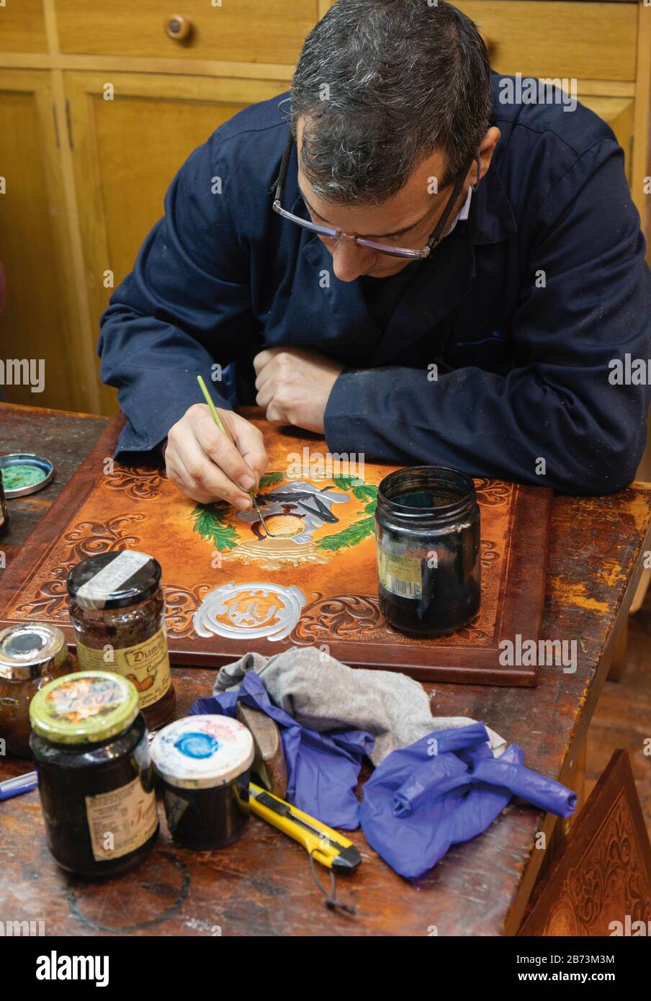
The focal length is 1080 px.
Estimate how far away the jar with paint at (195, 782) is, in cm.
100.1
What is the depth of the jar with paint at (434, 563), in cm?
124.7
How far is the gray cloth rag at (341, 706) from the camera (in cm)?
111.9
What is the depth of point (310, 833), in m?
1.021
